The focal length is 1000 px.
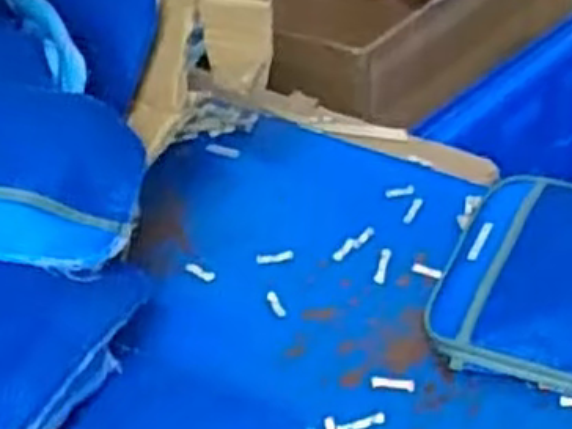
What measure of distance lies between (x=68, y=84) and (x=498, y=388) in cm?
36.2

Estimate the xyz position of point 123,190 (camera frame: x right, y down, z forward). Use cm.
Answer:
(-9.9, -1.5, 63.4)

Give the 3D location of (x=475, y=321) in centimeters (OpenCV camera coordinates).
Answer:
(11.8, 6.7, 61.8)

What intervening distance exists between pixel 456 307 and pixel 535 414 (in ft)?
0.31

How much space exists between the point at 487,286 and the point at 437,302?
1.36 inches

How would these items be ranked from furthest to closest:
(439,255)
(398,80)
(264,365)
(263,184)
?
(398,80), (263,184), (439,255), (264,365)

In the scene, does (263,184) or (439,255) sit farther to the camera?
(263,184)

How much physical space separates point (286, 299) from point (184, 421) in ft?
0.41

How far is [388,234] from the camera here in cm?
70.4

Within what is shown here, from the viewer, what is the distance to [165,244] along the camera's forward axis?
2.332 ft

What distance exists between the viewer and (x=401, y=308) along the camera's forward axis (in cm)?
64.1

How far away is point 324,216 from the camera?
2.403 feet

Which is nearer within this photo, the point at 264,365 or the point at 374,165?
the point at 264,365

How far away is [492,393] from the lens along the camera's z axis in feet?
1.88

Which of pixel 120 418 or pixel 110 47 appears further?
pixel 110 47

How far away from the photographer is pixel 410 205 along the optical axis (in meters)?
0.73

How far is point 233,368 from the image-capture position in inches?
23.83

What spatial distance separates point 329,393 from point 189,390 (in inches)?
3.14

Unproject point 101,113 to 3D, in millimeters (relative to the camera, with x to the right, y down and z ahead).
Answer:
(-124, -69, 699)

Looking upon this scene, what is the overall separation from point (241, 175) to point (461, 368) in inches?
10.65

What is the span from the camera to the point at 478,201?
0.71m

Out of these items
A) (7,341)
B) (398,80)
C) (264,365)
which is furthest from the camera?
(398,80)

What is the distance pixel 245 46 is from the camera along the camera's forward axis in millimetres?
681
